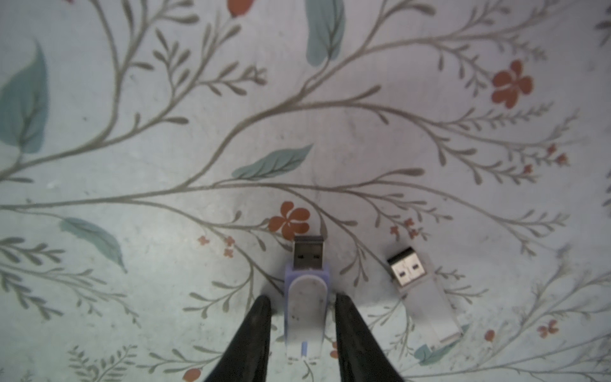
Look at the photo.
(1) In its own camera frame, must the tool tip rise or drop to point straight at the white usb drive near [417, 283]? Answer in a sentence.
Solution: In image space, the end effector points at the white usb drive near [417, 283] after moving up.
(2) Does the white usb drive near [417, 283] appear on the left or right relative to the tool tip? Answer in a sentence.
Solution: To reach the white usb drive near [417, 283], the hand has to go right.
